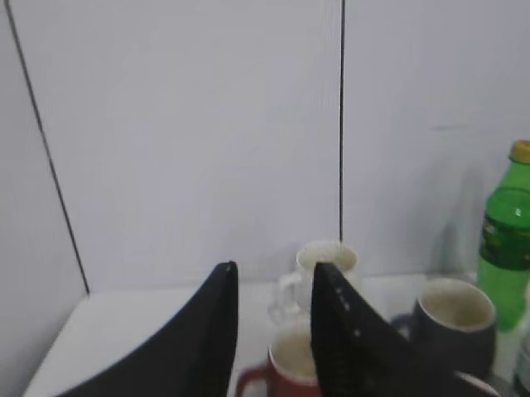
<question>Where is the red cup at pixel (285, 377) left-right relative to the gripper fingers, and how far? Measure in cm. Use a full sentence.</question>
<answer>The side-to-side move that centers the gripper on the red cup at pixel (285, 377) is 1.4 centimetres to the right.</answer>
<question>Which direction, up or down in its own view, must the hand go to point right at the red cup at pixel (285, 377)? Use a full sentence.</question>
<answer>For the fingers to point right at the red cup at pixel (285, 377), the wrist-cam view says move down.</answer>
<question>how much further forward from the fingertips to the red cup at pixel (285, 377)
Measure in cm. Use a full sentence.</question>
<answer>The axial distance from the jaws to the red cup at pixel (285, 377) is 18.7 centimetres.</answer>
